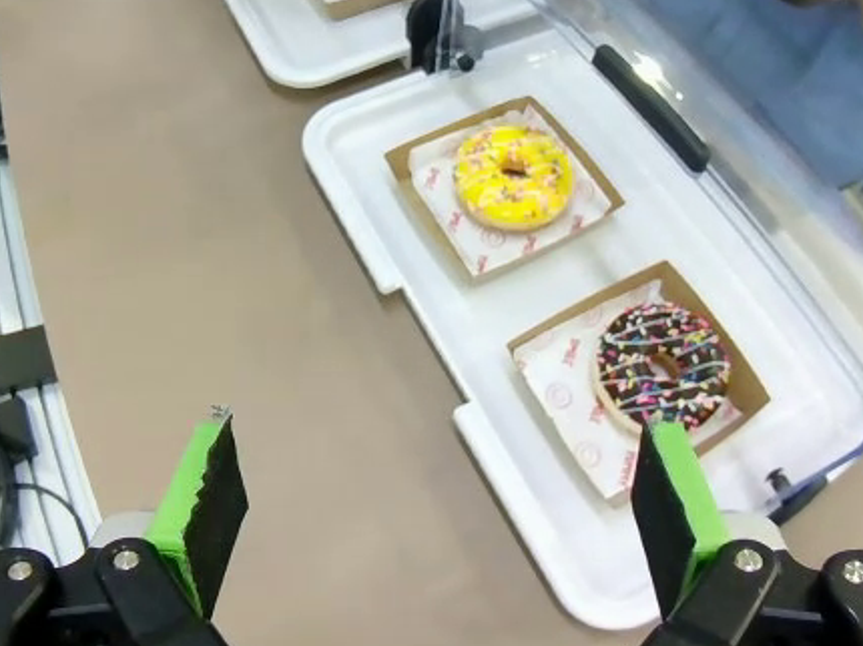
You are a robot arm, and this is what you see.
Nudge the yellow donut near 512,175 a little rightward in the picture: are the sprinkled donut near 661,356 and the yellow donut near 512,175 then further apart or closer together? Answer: closer together
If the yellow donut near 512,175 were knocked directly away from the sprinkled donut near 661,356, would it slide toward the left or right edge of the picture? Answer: left
